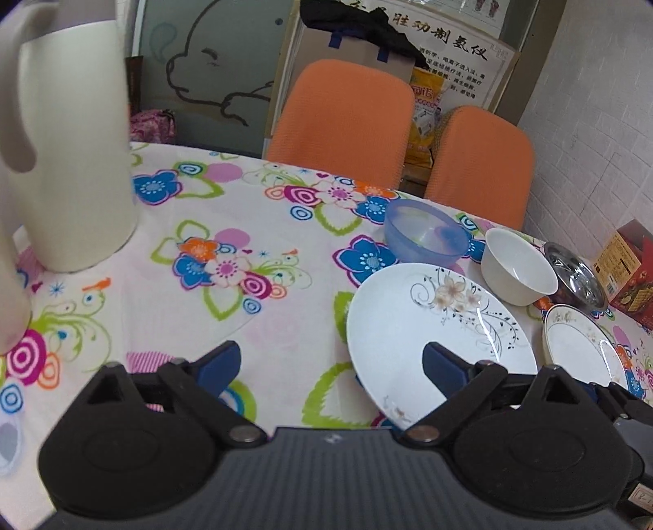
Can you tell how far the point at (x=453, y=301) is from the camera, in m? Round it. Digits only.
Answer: 0.29
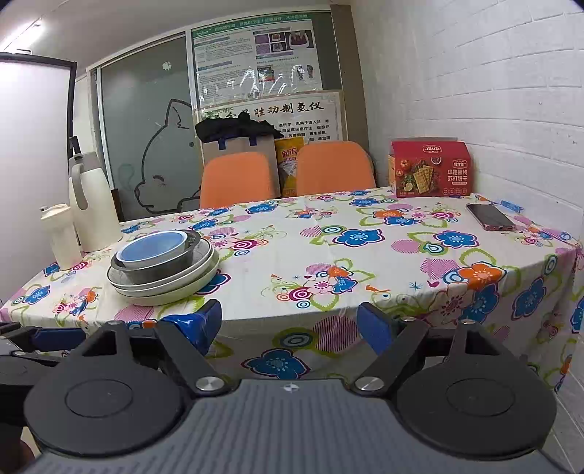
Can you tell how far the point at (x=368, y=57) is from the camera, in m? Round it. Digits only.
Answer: 1.28
